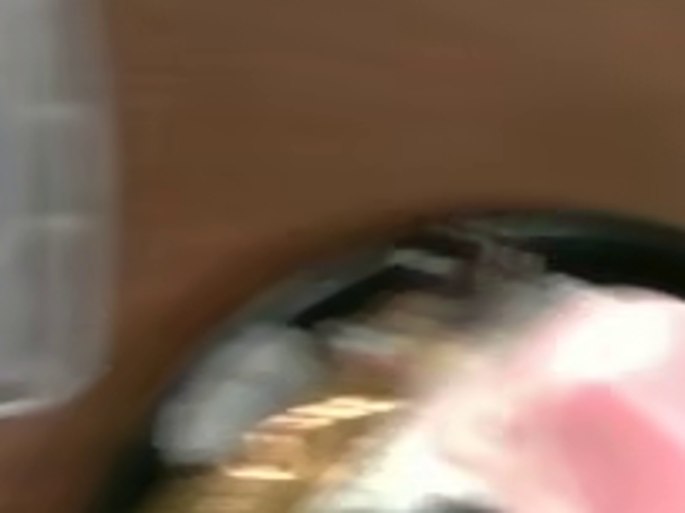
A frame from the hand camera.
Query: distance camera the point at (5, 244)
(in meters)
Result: Around 0.379 m.
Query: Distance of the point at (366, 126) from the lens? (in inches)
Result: Around 17.0 in.
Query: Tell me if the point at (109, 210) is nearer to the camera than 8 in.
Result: Nope.
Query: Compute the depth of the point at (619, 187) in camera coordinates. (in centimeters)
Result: Around 43.4 cm.
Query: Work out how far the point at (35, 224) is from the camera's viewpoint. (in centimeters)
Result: Around 38.5 cm.
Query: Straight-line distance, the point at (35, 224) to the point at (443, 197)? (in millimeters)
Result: Around 150 mm.
